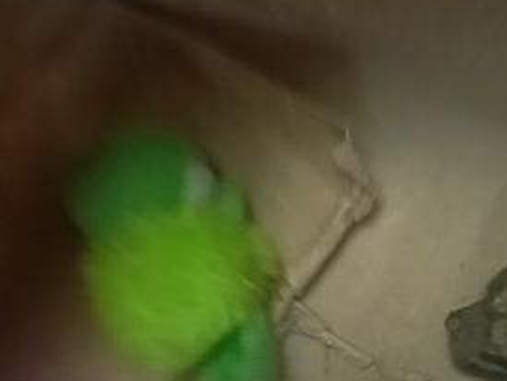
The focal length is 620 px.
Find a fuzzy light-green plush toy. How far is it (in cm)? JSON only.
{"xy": [179, 270], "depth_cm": 13.7}
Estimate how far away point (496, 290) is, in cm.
14.5
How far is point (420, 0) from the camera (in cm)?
14.9
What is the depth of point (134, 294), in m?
0.137
